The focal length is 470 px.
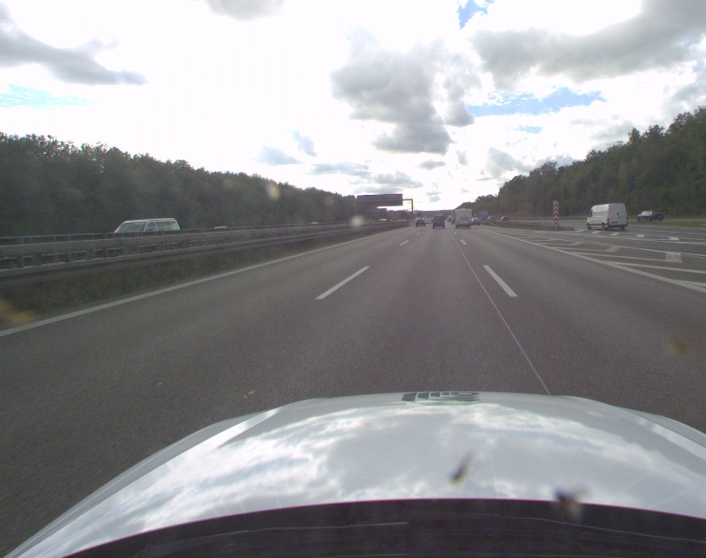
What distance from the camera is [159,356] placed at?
6.06 meters

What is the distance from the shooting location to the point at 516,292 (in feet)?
29.9

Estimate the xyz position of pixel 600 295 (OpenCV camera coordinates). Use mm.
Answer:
(4677, 335, 8294)

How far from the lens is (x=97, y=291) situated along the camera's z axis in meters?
11.5

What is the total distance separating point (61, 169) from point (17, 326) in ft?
298

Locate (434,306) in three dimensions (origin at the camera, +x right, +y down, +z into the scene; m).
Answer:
(1.45, 0.46, 8.01)

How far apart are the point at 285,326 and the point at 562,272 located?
26.0ft

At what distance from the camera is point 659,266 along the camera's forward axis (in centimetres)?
1249

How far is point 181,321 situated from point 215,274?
6.87 meters

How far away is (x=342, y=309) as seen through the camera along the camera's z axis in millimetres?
8294

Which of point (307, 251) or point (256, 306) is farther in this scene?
point (307, 251)

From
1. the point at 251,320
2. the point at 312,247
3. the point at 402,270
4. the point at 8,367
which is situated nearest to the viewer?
the point at 8,367

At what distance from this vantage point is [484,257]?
17007 millimetres

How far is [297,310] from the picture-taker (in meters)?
8.35

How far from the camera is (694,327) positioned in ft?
18.7

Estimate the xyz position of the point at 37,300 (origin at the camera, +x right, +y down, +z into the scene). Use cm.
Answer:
(-566, 29, 997)

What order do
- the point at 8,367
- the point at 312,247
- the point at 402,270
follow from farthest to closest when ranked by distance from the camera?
the point at 312,247 → the point at 402,270 → the point at 8,367

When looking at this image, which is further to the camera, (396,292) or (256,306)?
(396,292)

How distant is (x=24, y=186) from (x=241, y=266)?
72467mm

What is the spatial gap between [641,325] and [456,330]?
252 cm

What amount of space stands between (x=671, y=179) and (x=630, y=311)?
81023 millimetres

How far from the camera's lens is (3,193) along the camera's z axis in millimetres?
71786

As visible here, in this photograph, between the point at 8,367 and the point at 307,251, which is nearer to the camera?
the point at 8,367
